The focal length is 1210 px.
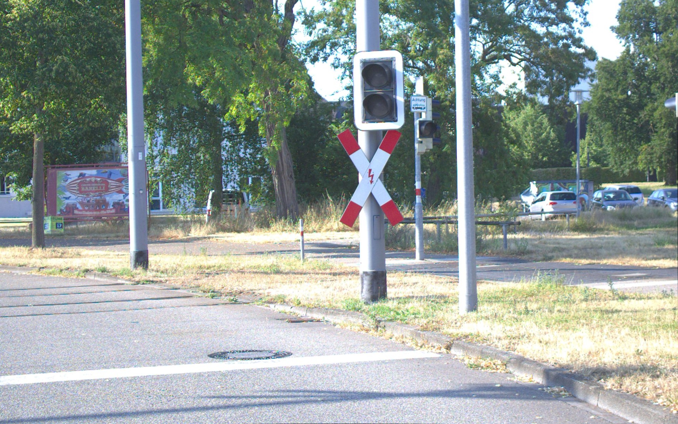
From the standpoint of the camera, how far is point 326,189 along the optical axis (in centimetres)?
4628

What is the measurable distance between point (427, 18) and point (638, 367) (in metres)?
30.0

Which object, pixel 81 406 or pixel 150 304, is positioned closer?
pixel 81 406

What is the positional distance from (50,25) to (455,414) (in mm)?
20315

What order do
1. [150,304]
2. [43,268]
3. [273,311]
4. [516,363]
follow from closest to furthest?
[516,363] < [273,311] < [150,304] < [43,268]

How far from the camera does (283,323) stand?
14.4 m

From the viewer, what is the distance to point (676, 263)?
24141 mm

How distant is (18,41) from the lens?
26781 mm

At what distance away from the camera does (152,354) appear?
11482 mm

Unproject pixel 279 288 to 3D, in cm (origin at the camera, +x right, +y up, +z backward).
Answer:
(-90, -127, -1918)

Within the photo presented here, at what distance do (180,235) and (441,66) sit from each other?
12.7 metres

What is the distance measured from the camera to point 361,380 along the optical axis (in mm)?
9759

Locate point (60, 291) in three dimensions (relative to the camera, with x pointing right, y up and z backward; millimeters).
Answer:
(-4465, -1343, -19544)

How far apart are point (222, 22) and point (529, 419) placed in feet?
82.3

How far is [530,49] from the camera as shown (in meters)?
46.4

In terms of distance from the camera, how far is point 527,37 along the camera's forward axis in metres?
42.6

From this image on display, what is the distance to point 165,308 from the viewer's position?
1642 centimetres

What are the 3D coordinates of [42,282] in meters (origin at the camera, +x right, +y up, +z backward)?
(-5.23, -1.33, -21.53)

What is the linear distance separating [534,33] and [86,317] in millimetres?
30583

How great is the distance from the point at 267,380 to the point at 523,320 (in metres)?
4.11

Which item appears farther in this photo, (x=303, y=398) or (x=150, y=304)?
(x=150, y=304)

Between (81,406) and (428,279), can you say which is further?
(428,279)

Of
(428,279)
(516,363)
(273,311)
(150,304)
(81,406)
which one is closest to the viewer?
(81,406)
